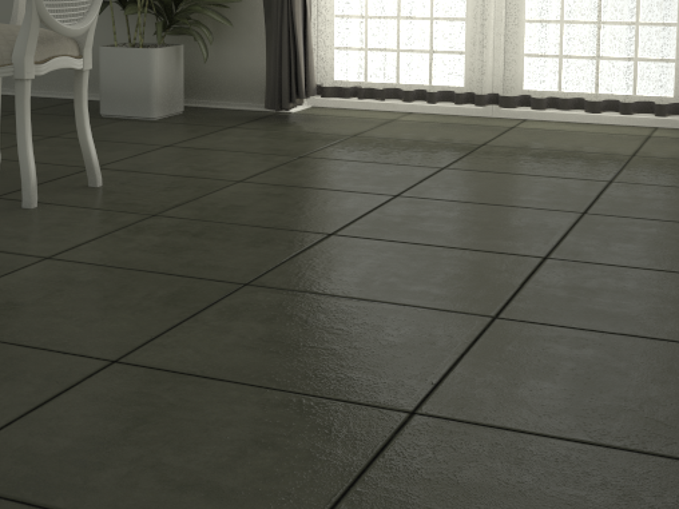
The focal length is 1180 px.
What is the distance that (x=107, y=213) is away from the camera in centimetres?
367

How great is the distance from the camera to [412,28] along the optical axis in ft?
18.5

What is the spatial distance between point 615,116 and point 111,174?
2623 mm

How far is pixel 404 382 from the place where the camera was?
2.31 m

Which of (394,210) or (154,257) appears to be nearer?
(154,257)

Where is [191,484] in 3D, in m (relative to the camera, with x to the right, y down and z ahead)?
(-0.23, 0.35, 1.86)

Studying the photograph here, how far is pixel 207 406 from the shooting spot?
2.16 m

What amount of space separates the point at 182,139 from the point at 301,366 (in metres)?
2.91

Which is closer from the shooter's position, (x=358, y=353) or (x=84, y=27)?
(x=358, y=353)

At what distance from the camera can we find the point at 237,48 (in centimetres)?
610

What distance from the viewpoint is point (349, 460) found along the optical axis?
1.96 metres

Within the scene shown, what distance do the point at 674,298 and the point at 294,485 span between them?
1.37m

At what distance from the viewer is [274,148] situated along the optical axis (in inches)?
194

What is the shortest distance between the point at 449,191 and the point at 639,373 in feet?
5.83

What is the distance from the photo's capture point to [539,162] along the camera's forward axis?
4715mm

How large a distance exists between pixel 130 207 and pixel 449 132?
6.87ft

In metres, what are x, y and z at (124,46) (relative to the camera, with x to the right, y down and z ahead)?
(-1.09, -1.06, 5.89)

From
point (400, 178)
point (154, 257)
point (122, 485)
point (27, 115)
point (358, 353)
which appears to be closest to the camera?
point (122, 485)

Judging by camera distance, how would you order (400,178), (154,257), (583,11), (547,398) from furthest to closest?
(583,11)
(400,178)
(154,257)
(547,398)

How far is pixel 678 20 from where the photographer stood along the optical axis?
529 cm

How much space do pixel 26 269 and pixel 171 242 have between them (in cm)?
46

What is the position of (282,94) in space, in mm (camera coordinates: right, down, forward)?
(-273, -774, 5683)
